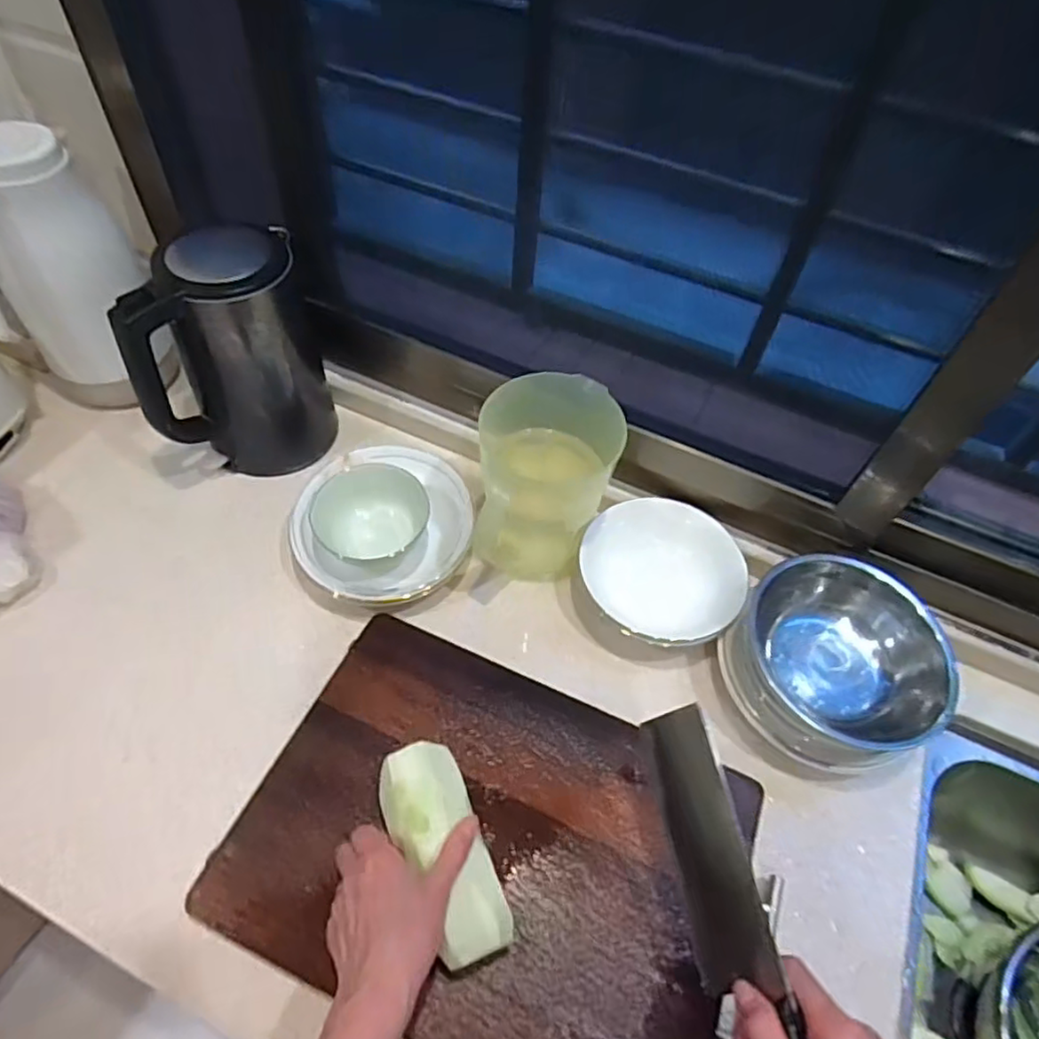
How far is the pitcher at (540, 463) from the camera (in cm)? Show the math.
Edge pixels: (550, 372), (550, 581)
Real size ≈ 21.2 cm
Size in the image = 581 - 372 = 209 px
Focal length ≈ 660 px
Depth = focal length × real size / size in the image = 660 × 21.2 / 209 = 66.9 cm
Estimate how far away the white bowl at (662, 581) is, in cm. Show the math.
Edge pixels: (578, 572), (748, 573)
Real size ≈ 18.3 cm
Size in the image = √((748 - 578)² + (573 - 572)²) = 170 px
Depth = focal length × real size / size in the image = 660 × 18.3 / 170 = 71.0 cm
